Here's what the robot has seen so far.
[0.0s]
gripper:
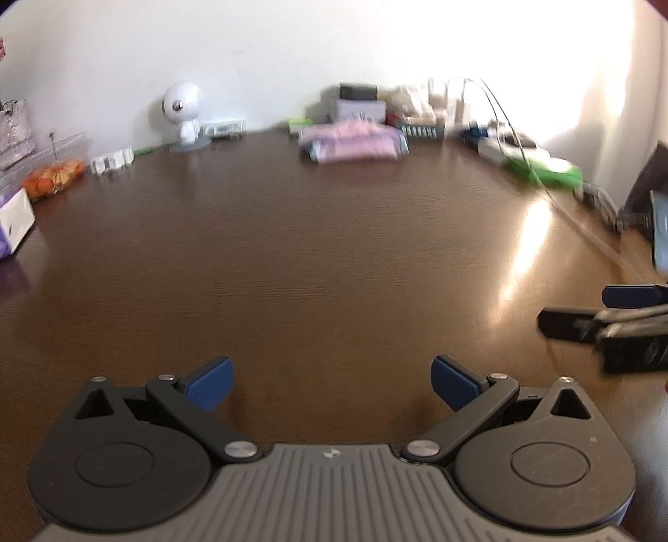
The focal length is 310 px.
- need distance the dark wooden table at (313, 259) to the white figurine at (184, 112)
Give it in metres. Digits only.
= 0.418
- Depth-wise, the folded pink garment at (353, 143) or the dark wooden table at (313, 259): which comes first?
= dark wooden table
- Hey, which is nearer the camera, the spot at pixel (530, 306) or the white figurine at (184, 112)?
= spot at pixel (530, 306)
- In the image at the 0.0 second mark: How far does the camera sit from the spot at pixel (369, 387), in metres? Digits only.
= 0.153
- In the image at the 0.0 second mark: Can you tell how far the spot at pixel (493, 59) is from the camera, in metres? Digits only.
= 0.489
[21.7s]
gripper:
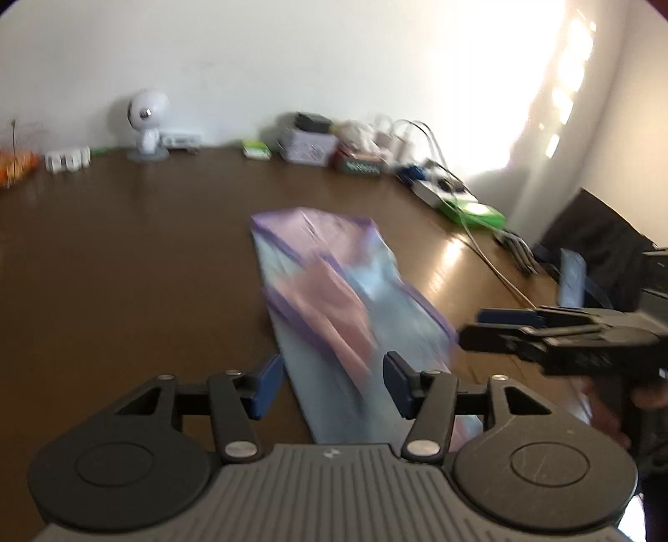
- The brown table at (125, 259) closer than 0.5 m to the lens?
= Yes
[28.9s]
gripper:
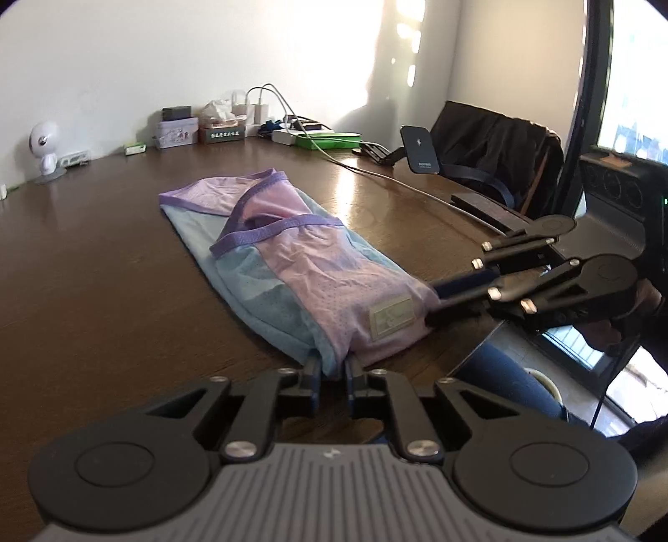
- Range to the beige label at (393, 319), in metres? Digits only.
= 0.182
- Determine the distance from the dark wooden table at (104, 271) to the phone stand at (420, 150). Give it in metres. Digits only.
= 0.472
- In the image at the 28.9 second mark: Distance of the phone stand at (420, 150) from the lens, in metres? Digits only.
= 0.469
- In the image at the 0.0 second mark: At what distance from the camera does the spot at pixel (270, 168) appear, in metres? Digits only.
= 0.387
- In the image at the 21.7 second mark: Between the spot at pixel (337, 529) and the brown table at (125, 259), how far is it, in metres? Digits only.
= 0.313
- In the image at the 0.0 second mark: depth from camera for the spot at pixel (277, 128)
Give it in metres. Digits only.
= 0.577
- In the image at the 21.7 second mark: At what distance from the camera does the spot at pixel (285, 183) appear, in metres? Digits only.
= 0.484
